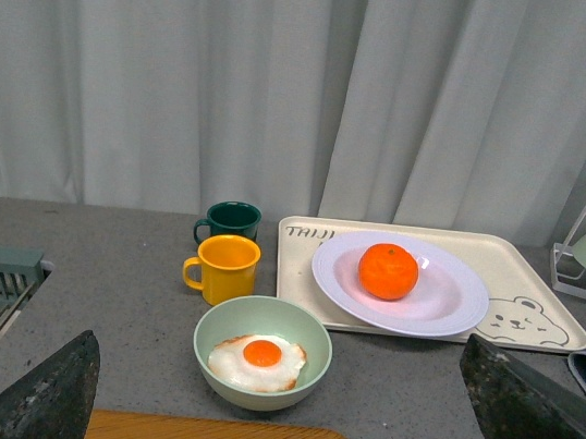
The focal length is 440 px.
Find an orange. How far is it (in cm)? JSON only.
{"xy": [388, 271], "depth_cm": 54.4}
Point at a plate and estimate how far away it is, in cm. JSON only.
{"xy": [447, 302], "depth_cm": 57.8}
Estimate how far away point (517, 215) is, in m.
0.699
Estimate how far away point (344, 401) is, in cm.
43.6
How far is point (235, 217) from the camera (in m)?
0.643
